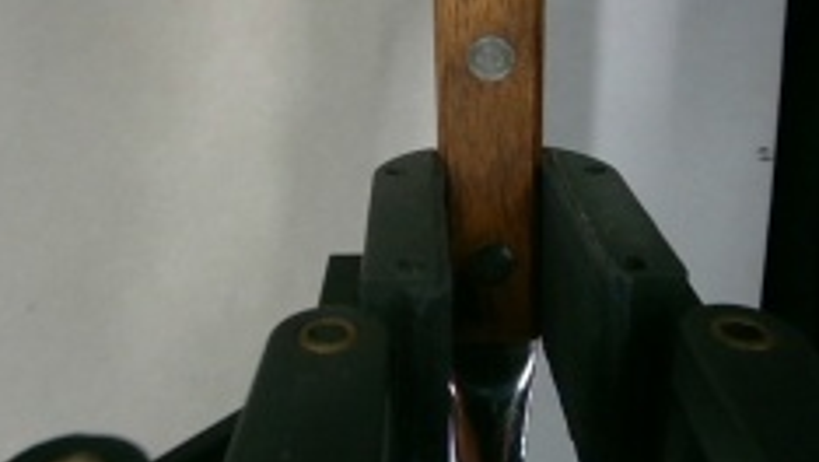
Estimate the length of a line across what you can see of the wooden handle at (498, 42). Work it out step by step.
Physical size ≈ 1.1 cm
Opposite edges: (439, 42), (540, 42)
Size in pixels = 540 − 439 = 101 px
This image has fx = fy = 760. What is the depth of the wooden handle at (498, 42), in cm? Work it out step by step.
Distance from the camera = focal length × physical size ÷ size in pixels = 760 × 1.1 ÷ 101 = 8.3 cm
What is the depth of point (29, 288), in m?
0.152
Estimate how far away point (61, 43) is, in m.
0.158
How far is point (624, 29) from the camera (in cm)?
15.5
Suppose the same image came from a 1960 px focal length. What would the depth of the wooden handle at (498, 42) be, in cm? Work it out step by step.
Distance from the camera = focal length × physical size ÷ size in pixels = 1960 × 1.1 ÷ 101 = 21.3 cm
